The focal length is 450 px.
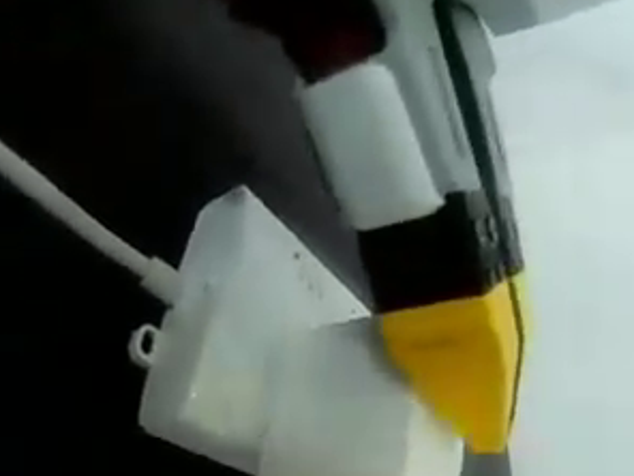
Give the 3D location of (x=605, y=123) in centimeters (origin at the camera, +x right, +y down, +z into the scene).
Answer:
(52.2, -24.7, 71.9)

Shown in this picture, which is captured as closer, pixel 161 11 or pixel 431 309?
pixel 431 309

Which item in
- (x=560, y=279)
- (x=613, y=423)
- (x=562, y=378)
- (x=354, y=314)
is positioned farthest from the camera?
(x=560, y=279)

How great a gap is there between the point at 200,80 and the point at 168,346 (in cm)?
15.1

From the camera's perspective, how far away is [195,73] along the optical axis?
229mm

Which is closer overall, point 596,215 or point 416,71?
point 416,71

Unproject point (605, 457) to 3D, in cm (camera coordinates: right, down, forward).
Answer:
(35.9, 26.6, 43.6)

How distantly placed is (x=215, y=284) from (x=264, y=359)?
2.9 centimetres

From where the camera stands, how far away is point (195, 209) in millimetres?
193

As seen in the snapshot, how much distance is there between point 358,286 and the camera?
0.984ft

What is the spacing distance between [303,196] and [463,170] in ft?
0.644

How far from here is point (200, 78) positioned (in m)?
0.231

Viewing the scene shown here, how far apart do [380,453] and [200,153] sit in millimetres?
159

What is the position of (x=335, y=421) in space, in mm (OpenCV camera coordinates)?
(4, 50, 118)

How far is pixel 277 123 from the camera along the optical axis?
0.289 metres

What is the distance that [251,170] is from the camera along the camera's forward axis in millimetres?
243

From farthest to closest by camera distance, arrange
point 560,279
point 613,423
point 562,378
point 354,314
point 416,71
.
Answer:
point 560,279 > point 562,378 > point 613,423 > point 354,314 > point 416,71

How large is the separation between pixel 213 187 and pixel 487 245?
0.147m

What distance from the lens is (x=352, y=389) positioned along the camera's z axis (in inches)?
4.80

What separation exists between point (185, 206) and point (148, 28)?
0.335 feet

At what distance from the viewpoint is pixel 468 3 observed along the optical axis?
111mm

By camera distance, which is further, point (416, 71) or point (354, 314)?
point (354, 314)

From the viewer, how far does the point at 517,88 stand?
0.904 m
